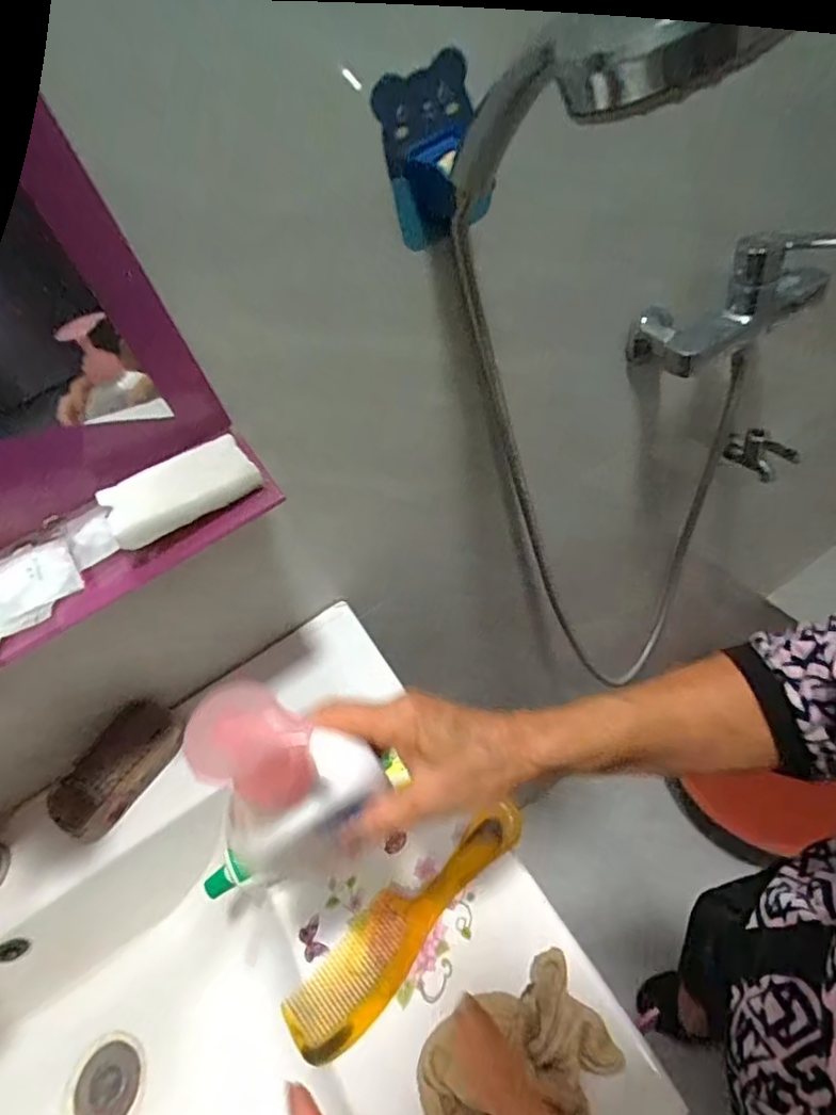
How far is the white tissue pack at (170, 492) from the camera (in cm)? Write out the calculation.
Opposite edges: (109, 527), (249, 458)
Real size ≈ 10.6 cm
Apparent size = √((249 - 109)² + (527 - 458)²) = 156 px
Focal length ≈ 610 px
Depth = focal length · real size / apparent size = 610 · 10.6 / 156 = 41.4 cm
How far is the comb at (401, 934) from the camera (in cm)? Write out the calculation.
Opposite edges: (510, 804), (298, 1051)
Real size ≈ 23.2 cm
Apparent size = √((510 - 298)² + (1051 - 804)²) = 326 px
Depth = focal length · real size / apparent size = 610 · 23.2 / 326 = 43.4 cm
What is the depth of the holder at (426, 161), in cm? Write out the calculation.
Opposite edges: (390, 73), (432, 246)
Real size ≈ 12.2 cm
Apparent size = √((432 - 390)² + (246 - 73)²) = 178 px
Depth = focal length · real size / apparent size = 610 · 12.2 / 178 = 41.8 cm
